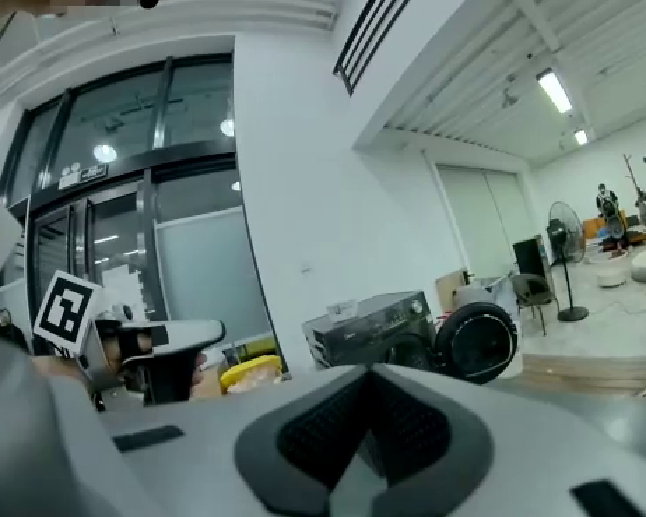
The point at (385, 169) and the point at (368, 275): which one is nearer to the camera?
the point at (368, 275)

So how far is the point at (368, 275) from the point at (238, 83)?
247 cm

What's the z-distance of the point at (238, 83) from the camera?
190 cm

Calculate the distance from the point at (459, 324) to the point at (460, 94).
245 cm

